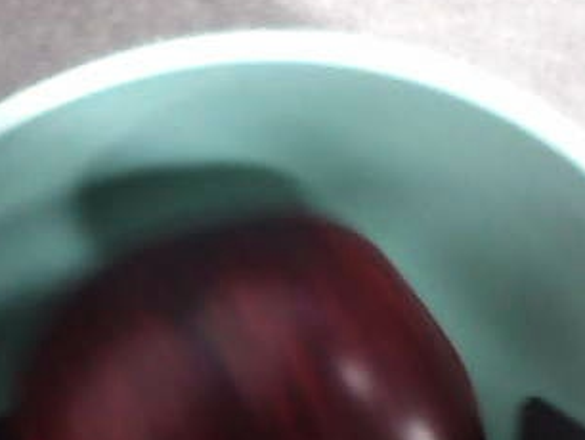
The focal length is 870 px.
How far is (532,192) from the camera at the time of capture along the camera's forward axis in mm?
115

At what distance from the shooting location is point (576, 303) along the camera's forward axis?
12.6 cm

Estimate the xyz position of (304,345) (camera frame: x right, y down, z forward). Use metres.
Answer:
(0.001, 0.014, 0.100)

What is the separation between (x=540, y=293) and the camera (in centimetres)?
13.0

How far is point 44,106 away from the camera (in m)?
0.094

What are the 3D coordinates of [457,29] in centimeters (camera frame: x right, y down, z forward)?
(3.1, -3.6, 16.3)

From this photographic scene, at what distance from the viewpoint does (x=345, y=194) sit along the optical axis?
0.446 ft

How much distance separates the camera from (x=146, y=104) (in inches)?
4.06

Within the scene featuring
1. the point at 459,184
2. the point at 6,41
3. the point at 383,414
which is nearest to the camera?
the point at 383,414

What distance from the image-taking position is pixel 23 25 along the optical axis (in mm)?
146

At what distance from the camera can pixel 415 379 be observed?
0.104m

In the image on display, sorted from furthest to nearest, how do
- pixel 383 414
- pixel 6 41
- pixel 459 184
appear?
pixel 6 41, pixel 459 184, pixel 383 414

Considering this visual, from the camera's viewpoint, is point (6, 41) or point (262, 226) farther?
point (6, 41)

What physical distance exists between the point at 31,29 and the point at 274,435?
0.086 metres

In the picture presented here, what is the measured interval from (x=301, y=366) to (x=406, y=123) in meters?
0.035

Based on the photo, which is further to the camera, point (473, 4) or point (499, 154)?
point (473, 4)

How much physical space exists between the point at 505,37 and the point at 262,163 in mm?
63

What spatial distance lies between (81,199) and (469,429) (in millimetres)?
61

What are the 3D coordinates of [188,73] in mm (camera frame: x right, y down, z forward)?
(-12, -16, 98)

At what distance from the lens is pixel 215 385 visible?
9.7cm

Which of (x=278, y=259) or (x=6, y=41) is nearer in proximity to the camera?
(x=278, y=259)

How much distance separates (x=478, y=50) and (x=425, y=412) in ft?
0.277
